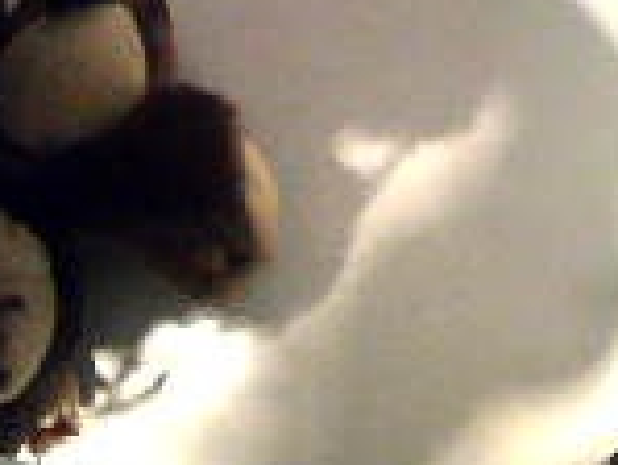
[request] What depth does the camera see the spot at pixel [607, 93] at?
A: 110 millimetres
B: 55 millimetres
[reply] A
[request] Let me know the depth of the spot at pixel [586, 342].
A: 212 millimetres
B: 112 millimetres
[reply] B
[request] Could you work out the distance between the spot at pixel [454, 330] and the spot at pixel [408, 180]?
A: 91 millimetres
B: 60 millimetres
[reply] B
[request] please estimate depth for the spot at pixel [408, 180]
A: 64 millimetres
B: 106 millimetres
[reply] B
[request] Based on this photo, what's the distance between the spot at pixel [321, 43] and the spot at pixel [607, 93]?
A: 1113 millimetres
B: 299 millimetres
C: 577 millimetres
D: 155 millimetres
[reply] D
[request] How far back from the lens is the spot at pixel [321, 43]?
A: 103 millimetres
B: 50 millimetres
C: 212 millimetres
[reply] A
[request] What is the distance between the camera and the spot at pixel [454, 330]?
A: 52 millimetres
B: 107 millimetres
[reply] B
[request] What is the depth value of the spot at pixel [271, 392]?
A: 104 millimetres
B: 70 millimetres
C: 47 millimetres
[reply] A
